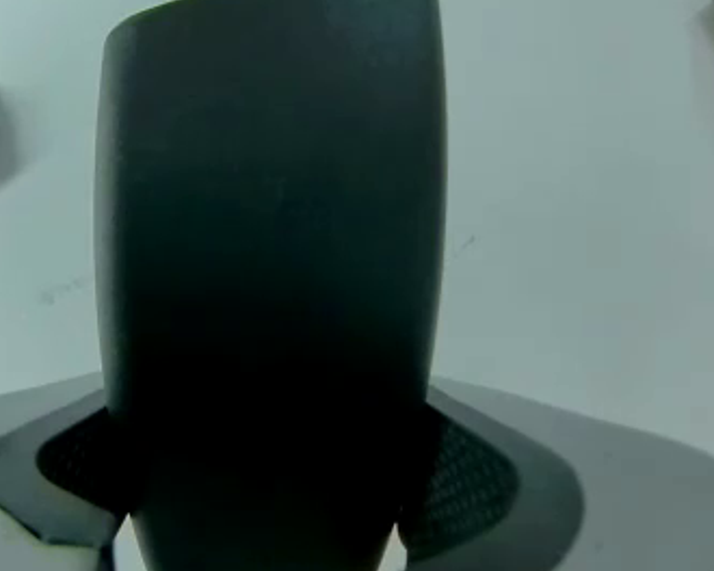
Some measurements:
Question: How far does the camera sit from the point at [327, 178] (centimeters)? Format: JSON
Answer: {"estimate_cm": 6.3}

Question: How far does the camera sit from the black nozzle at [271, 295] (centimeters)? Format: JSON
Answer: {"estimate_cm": 6.7}

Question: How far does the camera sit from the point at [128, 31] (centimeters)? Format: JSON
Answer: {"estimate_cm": 4.7}

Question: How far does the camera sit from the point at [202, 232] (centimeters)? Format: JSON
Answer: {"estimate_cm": 6.1}

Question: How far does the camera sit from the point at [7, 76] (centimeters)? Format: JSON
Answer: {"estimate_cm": 19.5}

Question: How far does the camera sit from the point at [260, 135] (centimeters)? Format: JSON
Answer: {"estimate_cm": 5.8}

